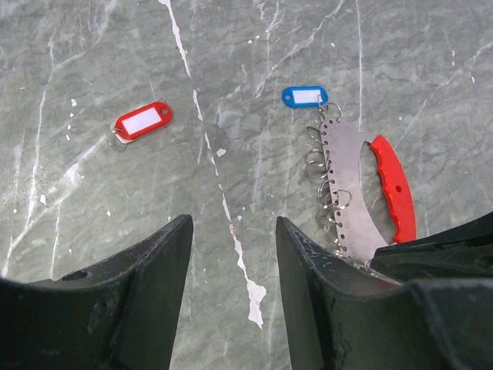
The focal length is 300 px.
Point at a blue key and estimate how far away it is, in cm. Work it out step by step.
Pixel: (304, 95)
Edges: (304, 86), (305, 107)
Apparent span = sqrt((305 - 304)**2 + (107 - 86)**2) = 21 px
Real span ~ 2.2 cm
Depth = focal length * real span / apparent span = 300 * 2.2 / 21 = 31.4 cm
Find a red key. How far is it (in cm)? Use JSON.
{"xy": [142, 121], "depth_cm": 25.4}
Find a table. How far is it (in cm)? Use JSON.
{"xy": [92, 46], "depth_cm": 26.2}
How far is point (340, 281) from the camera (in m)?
0.074
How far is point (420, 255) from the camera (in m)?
0.200
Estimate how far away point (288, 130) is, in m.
0.289
